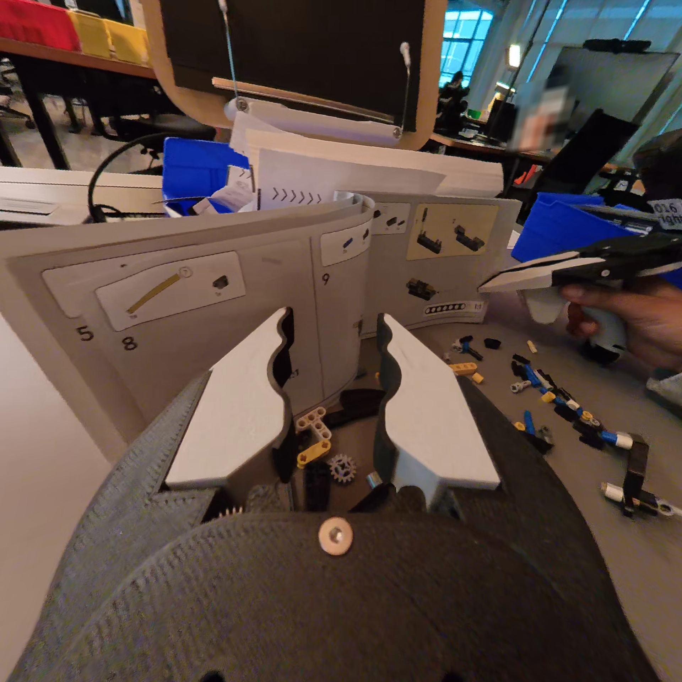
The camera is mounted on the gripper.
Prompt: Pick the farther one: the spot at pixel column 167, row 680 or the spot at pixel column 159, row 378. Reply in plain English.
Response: The spot at pixel column 159, row 378 is the farther one.

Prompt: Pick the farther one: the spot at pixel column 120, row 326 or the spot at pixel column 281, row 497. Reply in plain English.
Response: The spot at pixel column 281, row 497 is the farther one.

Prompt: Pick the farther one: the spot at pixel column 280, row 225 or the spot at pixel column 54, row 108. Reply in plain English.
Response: The spot at pixel column 54, row 108 is the farther one.

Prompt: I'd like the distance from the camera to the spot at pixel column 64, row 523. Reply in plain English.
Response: That's 139 mm.

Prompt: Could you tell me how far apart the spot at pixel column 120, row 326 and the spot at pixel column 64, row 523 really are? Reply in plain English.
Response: That's roughly 105 mm.

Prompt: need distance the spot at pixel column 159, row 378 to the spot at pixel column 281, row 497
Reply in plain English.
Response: The distance is about 91 mm.

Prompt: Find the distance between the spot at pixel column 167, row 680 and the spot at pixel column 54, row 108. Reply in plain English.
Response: I'd say 5087 mm.

